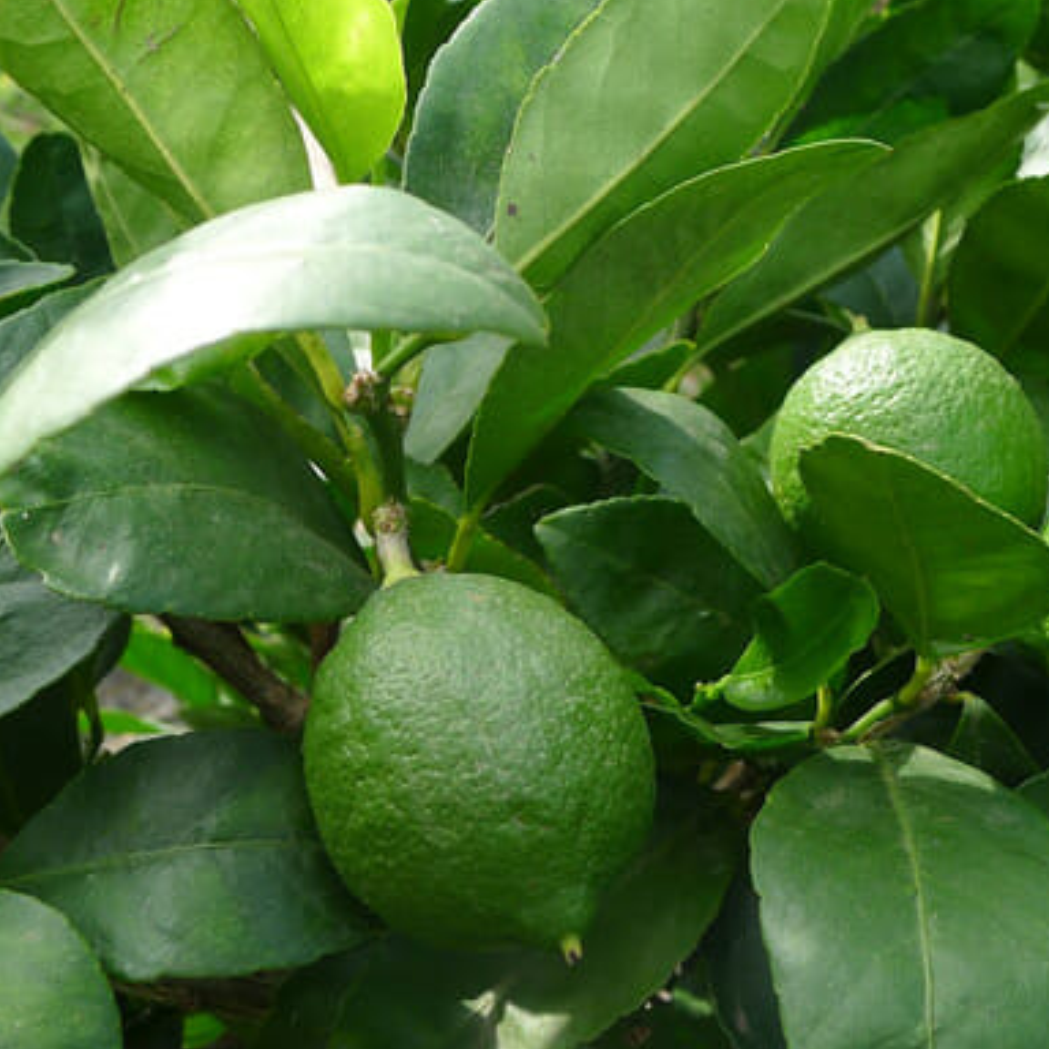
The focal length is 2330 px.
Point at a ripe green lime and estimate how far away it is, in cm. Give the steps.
Position in the image: (476, 763)
Opposite edges: (402, 580), (550, 943)
Size in the image = √((550 − 402)² + (943 − 580)²) = 392 px
True size ≈ 5.9 cm
Depth = focal length × true size ÷ size in the image = 2330 × 5.9 ÷ 392 = 35.1 cm
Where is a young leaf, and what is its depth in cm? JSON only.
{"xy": [187, 323], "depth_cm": 27.6}
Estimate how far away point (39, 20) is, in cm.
35.1
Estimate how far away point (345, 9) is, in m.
0.371
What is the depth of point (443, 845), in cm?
34.4
